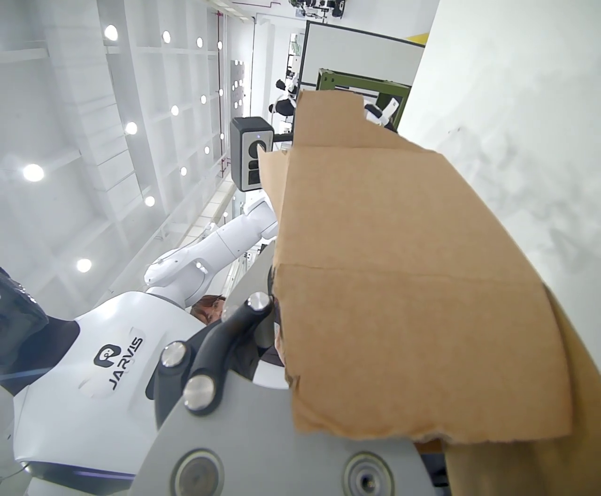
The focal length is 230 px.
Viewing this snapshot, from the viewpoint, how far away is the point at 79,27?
3097 mm

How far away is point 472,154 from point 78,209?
5336mm

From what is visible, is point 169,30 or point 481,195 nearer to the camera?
point 481,195

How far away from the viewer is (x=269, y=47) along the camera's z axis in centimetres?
588.3

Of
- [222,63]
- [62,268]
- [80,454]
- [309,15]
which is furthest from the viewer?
[222,63]

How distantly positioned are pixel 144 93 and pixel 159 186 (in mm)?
1952

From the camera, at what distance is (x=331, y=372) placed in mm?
52

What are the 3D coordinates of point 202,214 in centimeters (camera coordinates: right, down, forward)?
(-260.6, -62.3, 644.4)

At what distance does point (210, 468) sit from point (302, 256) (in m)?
0.053

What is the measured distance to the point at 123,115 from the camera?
14.222 feet

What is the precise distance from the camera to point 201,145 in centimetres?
645.1

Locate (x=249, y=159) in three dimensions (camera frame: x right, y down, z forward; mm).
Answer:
(-42, -74, 213)

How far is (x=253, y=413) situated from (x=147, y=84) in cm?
629.6

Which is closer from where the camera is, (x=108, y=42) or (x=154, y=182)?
(x=108, y=42)

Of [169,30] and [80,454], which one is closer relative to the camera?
[80,454]

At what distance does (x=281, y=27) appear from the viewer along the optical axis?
5544mm

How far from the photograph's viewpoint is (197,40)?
552.8 cm

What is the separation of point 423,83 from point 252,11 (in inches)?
316.89

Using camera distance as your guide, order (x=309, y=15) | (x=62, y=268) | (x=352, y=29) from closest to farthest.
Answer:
(x=352, y=29) < (x=62, y=268) < (x=309, y=15)

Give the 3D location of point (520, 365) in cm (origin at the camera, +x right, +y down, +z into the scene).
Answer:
(5.7, 3.2, 4.8)

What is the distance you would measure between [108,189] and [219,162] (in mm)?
3653

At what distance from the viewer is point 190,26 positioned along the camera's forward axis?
522.5cm

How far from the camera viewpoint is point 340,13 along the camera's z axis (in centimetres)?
386.0
